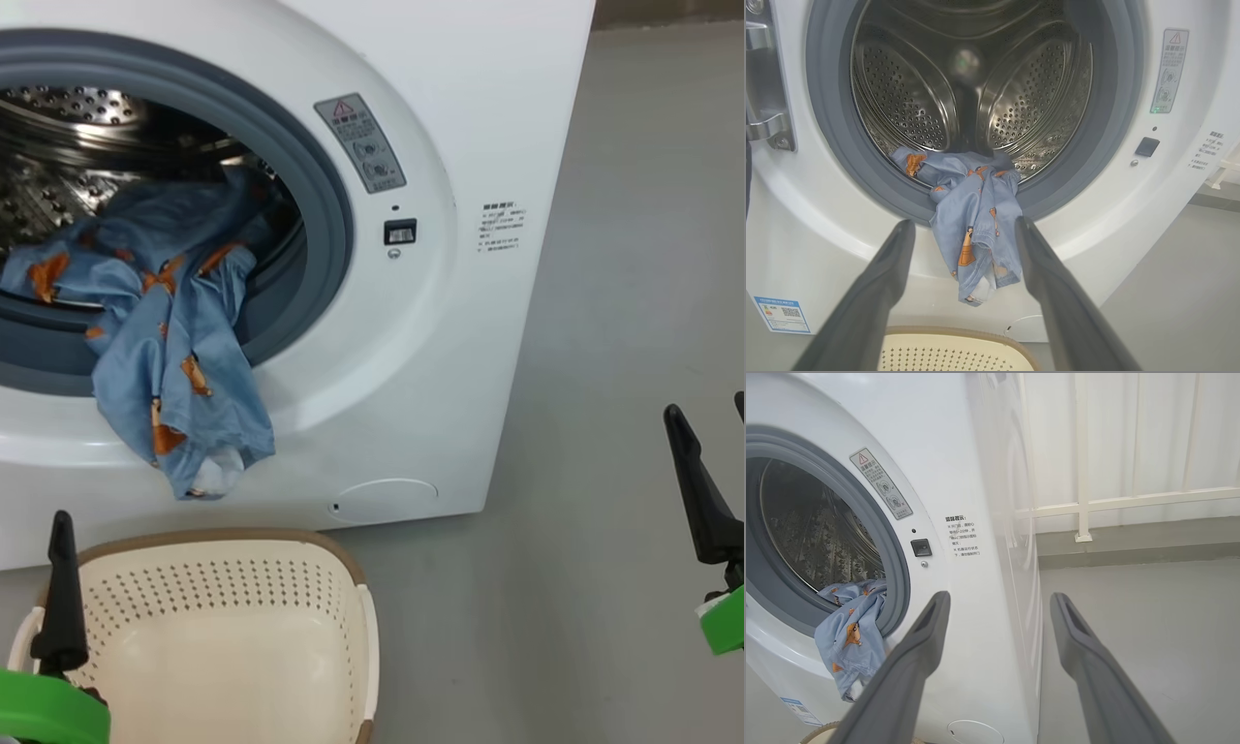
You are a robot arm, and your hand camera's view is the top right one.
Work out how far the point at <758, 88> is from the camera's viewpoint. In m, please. 0.187 m
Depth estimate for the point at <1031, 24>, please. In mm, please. 466 mm
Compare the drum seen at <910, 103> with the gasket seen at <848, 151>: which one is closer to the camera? the gasket
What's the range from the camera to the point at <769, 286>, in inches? 13.1 in
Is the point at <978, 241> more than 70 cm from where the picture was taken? no
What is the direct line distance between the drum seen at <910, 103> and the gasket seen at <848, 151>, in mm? 293 mm
